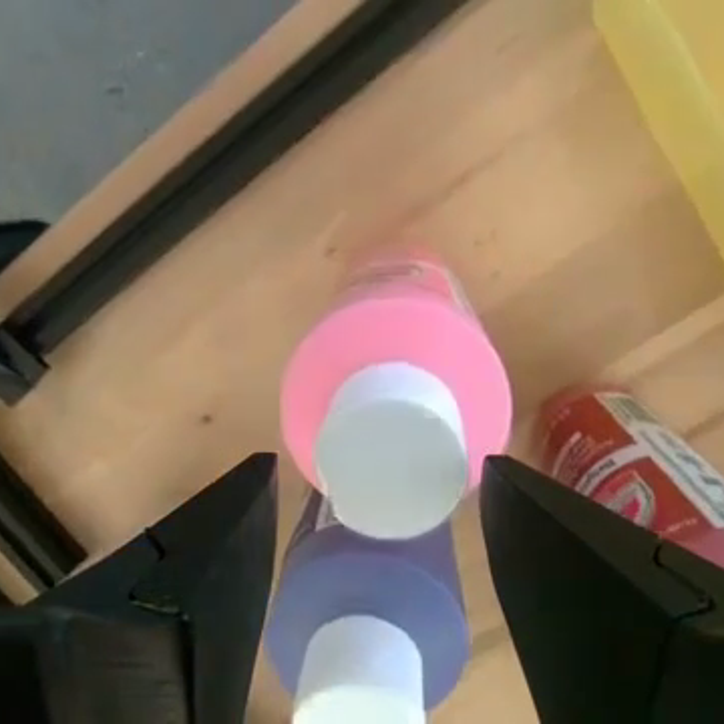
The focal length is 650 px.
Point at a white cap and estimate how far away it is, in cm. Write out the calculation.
Location: (363, 662)
Edge pixels: (302, 669), (421, 669)
Apparent size = 421 - 302 = 119 px
Actual size ~ 2.5 cm
Distance = focal length * actual size / apparent size = 650 * 2.5 / 119 = 13.7 cm
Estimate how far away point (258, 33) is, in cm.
101.4
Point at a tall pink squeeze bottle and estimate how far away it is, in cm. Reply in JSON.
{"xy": [395, 389], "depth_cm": 11.4}
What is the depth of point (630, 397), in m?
0.255
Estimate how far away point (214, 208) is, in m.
0.256
